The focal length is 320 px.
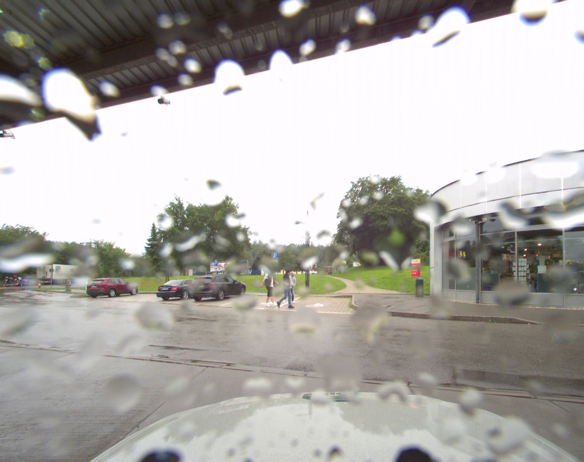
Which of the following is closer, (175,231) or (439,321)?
(439,321)

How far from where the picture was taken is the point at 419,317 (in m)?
9.81

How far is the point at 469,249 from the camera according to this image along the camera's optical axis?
2058cm

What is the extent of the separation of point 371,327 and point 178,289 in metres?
16.8

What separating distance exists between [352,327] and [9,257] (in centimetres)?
7410

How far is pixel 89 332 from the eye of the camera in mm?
9136

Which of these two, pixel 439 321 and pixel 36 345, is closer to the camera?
pixel 36 345

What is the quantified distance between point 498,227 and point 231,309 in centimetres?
1361

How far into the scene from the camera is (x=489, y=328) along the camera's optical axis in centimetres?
775

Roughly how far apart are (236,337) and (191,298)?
17173mm

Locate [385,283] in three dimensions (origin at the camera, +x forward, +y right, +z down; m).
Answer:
(25.75, 7.74, 4.27)

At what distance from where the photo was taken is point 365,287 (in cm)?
2331

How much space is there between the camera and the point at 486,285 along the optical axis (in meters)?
13.1

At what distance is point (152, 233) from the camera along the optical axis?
50238 millimetres

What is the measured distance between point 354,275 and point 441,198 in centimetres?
2246

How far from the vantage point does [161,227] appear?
56.1 m

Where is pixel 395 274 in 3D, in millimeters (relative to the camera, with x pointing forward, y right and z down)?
(29234, 9683, 3982)

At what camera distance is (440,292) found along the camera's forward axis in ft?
51.8

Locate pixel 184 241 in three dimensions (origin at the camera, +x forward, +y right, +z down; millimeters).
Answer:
(60892, -19047, 2116)

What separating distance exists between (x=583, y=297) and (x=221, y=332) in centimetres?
1213

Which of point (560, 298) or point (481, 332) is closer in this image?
point (481, 332)

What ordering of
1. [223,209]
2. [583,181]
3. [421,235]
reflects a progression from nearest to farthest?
[583,181] → [421,235] → [223,209]

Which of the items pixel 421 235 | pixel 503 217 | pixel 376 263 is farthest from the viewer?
pixel 376 263
